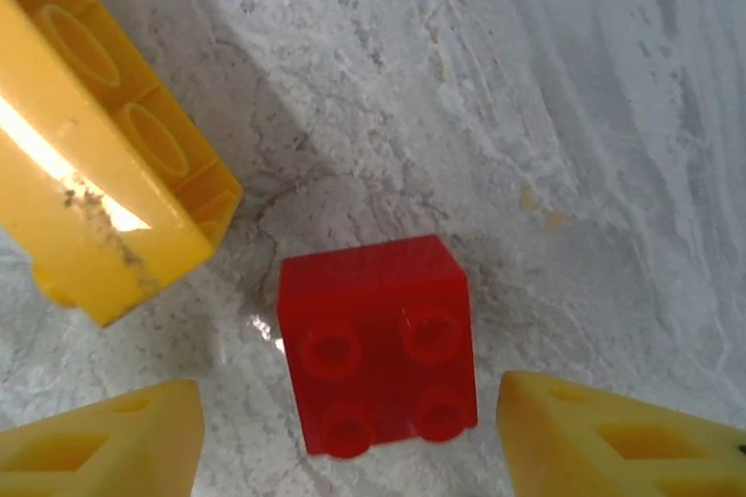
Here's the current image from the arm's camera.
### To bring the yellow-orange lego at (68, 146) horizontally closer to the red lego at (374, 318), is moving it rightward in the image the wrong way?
no

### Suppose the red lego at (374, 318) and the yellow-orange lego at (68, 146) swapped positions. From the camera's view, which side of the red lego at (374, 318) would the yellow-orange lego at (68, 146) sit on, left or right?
right

